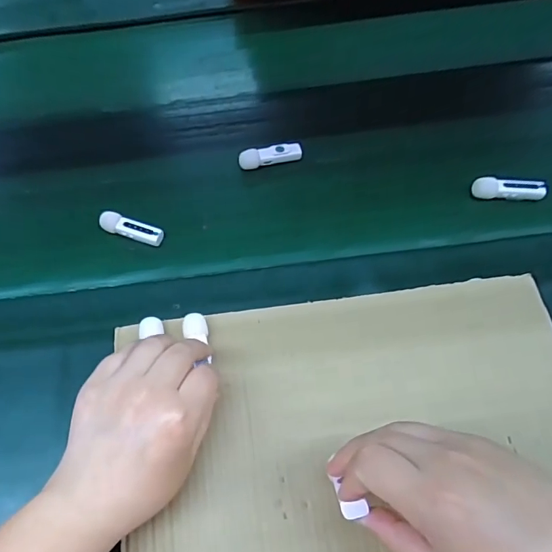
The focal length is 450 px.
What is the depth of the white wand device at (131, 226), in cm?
44.2
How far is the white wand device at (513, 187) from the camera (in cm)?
43.8
